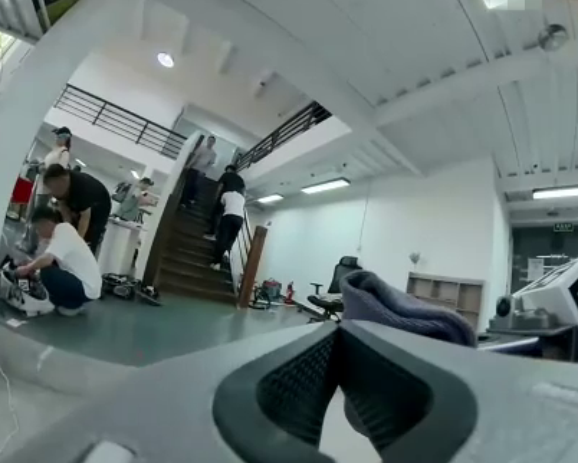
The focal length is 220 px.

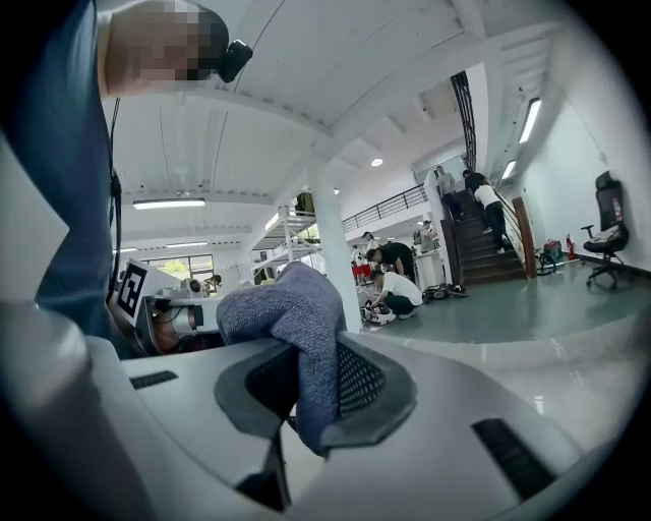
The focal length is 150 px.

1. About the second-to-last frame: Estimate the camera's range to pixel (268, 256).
5.97 meters
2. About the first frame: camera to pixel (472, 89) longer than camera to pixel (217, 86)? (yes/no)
No
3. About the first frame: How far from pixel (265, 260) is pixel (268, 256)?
0.18 meters
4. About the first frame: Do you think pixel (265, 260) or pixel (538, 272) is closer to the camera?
Pixel (538, 272)
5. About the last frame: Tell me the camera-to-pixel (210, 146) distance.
1.42 meters
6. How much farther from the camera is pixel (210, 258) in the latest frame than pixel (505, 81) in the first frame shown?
4.45 meters
